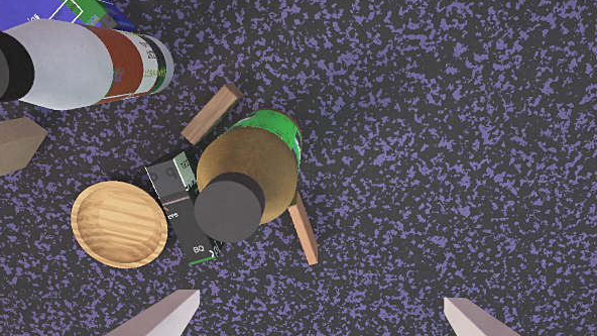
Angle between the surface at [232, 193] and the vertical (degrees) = 90
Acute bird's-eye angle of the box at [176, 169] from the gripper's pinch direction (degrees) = 72
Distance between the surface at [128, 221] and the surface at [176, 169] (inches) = 3.8
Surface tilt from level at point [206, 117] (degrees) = 0
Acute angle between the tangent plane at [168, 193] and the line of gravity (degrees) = 90
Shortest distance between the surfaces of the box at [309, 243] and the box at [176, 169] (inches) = 2.7
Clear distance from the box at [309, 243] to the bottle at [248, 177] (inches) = 0.8
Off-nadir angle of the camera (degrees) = 17
